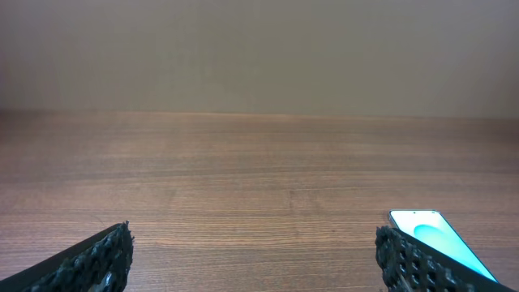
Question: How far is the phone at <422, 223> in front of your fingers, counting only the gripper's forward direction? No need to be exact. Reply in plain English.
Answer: The fingertips would come level with the phone at <422, 223> after a forward move of 19 centimeters.

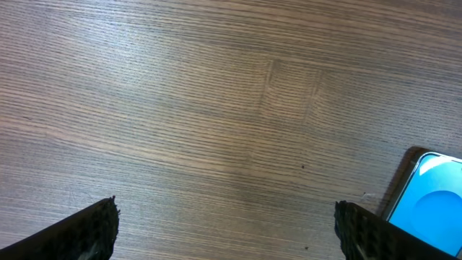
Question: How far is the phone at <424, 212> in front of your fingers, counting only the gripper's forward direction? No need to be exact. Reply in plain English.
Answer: The fingertips would come level with the phone at <424, 212> after a forward move of 7 centimeters.

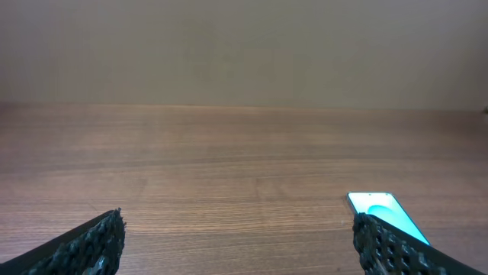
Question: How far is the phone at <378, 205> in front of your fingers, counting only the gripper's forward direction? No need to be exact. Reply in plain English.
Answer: The fingertips would come level with the phone at <378, 205> after a forward move of 20 centimeters.

